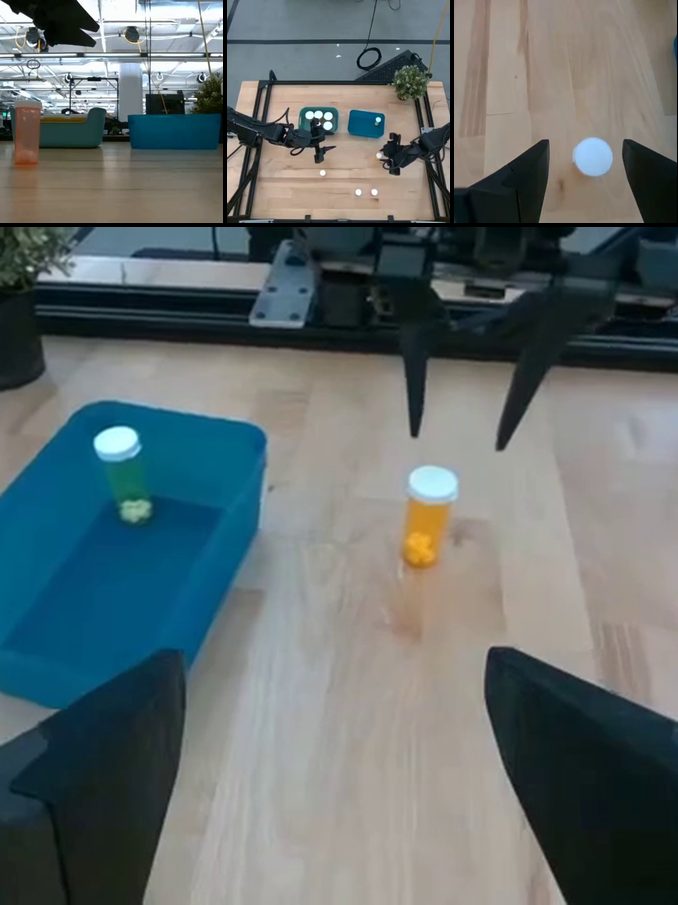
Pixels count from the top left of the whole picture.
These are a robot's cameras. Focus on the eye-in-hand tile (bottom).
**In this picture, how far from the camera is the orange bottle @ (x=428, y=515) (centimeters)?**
Approx. 34.9 centimeters

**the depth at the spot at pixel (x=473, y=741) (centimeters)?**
Approx. 30.4 centimeters

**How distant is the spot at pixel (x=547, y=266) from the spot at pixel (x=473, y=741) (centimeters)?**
Approx. 22.9 centimeters

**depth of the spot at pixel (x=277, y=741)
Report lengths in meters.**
Approx. 0.299 meters

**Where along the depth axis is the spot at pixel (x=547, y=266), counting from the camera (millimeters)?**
Approx. 293 millimeters

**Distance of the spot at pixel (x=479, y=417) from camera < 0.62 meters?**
Yes

